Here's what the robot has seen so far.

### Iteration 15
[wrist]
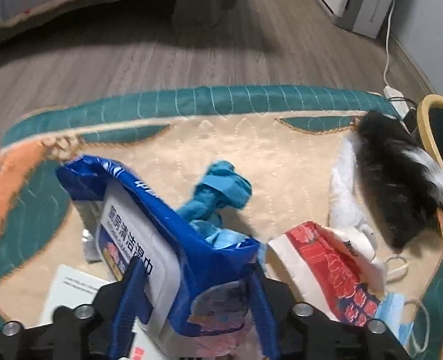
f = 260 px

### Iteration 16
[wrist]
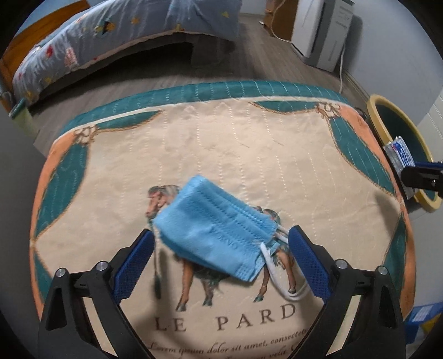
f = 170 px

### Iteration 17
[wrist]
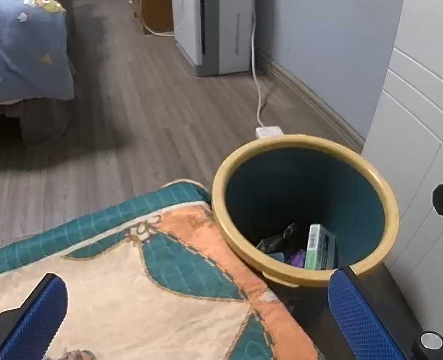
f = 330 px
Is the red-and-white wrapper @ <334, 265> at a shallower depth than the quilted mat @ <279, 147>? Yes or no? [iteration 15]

Yes.

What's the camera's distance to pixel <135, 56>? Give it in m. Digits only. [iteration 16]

0.743

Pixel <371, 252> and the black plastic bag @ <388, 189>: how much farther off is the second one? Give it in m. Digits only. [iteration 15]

0.066

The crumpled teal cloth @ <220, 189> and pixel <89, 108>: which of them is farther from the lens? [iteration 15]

pixel <89, 108>

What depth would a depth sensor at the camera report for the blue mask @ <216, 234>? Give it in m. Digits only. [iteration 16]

0.106

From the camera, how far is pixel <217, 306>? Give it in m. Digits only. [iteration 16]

0.102

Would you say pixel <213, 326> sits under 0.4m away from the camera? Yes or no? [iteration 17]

Yes.

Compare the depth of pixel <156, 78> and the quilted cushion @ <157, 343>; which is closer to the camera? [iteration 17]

quilted cushion @ <157, 343>

